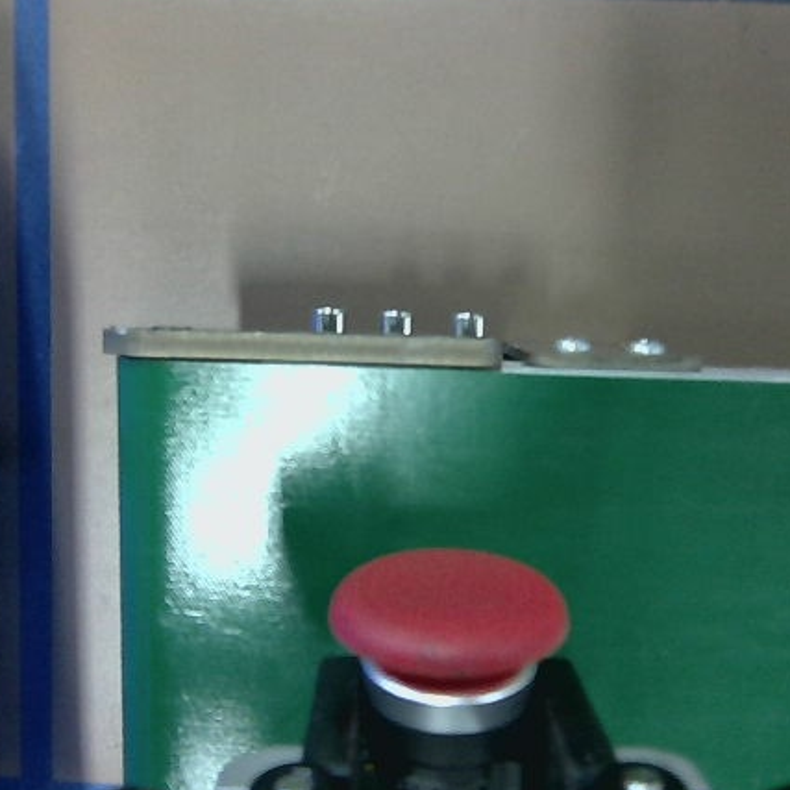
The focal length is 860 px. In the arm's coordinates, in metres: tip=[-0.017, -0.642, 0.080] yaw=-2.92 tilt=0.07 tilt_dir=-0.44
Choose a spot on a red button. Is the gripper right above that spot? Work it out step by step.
Red button: pixel (454, 620)
Spot straight below the gripper: (458, 708)
Offset right in the picture ≈ -0.001 m
Offset up in the picture ≈ 0.023 m
Picture right, in the arm's axes = (cos(yaw), sin(yaw)) = (cos(-2.92), sin(-2.92)) = (-0.976, -0.220)
Picture up, in the arm's axes = (-sin(yaw), cos(yaw)) = (0.220, -0.976)
Move = offset right · picture right + offset up · picture up = -0.001 · (-0.976, -0.220) + 0.023 · (0.220, -0.976) = (0.006, -0.022) m
Goal = tip + move = (-0.017, -0.642) + (0.006, -0.022) = (-0.011, -0.664) m
Distance to move = √(0.006² + (-0.022)²) = 0.023 m
Lined up (within 0.02 m)? 0.023 ≥ 0.02, so no
